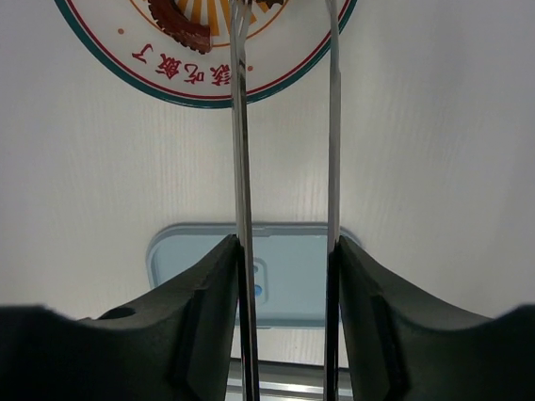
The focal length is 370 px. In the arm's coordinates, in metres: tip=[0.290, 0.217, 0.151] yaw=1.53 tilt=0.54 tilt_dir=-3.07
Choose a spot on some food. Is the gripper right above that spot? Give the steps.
Food: pixel (161, 11)
Where the gripper would land: (301, 161)
Gap right in the picture ~ -0.088 m
Gap up in the picture ~ 0.103 m
Picture right, in the arm's axes = (cos(yaw), sin(yaw)) = (cos(1.53), sin(1.53)) = (0.041, 0.999)
Picture up, in the arm's axes = (-sin(yaw), cos(yaw)) = (-0.999, 0.041)
Move = gap right * picture right + gap up * picture up = -0.088 * (0.041, 0.999) + 0.103 * (-0.999, 0.041) = (-0.107, -0.084) m
Goal = tip + move = (0.290, 0.217) + (-0.107, -0.084) = (0.183, 0.133) m
Length of the move = sqrt((-0.107)**2 + (-0.084)**2) = 0.136 m
Lined up (within 0.02 m)? 0.136 >= 0.02, so no
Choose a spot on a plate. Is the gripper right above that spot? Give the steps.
Plate: pixel (101, 0)
Where the gripper would land: (301, 161)
Gap right in the picture ~ -0.132 m
Gap up in the picture ~ 0.112 m
Picture right, in the arm's axes = (cos(yaw), sin(yaw)) = (cos(1.53), sin(1.53)) = (0.041, 0.999)
Picture up, in the arm's axes = (-sin(yaw), cos(yaw)) = (-0.999, 0.041)
Move = gap right * picture right + gap up * picture up = -0.132 * (0.041, 0.999) + 0.112 * (-0.999, 0.041) = (-0.117, -0.127) m
Goal = tip + move = (0.290, 0.217) + (-0.117, -0.127) = (0.173, 0.090) m
Length of the move = sqrt((-0.117)**2 + (-0.127)**2) = 0.173 m
Lined up (within 0.02 m)? 0.173 >= 0.02, so no
